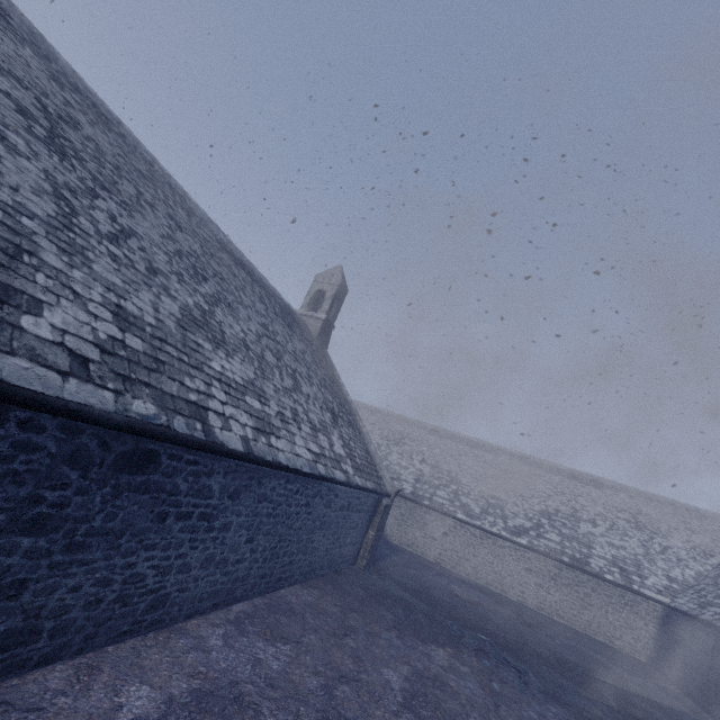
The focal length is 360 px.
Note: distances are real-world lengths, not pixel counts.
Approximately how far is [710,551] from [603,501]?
17.5ft

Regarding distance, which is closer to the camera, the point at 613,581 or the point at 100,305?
the point at 100,305

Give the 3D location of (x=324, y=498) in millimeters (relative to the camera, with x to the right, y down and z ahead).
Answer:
(-981, 3847, 9969)

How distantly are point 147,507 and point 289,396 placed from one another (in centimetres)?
524

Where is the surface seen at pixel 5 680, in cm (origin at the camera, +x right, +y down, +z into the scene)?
(-375, 338, 380)

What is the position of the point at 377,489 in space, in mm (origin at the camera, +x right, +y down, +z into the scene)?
(660, 4918, 13625)

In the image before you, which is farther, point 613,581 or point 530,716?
point 613,581

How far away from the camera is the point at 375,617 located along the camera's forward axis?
952 centimetres

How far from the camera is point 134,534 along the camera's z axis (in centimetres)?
481

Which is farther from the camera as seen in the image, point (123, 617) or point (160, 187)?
point (160, 187)

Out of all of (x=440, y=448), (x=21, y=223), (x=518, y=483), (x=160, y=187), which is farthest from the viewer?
(x=440, y=448)

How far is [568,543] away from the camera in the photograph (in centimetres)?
2058

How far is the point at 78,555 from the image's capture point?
4195 mm

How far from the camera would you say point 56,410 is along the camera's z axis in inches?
138

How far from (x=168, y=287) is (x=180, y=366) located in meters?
1.90

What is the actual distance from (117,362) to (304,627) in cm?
654

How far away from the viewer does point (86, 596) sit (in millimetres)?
4398

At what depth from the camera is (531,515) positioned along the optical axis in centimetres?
2242

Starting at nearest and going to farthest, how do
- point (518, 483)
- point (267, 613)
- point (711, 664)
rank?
point (267, 613) → point (711, 664) → point (518, 483)

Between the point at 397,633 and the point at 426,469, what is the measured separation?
56.7 ft

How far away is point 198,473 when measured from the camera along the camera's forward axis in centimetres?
558

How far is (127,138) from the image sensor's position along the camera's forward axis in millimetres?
9273

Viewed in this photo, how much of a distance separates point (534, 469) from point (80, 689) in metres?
28.3
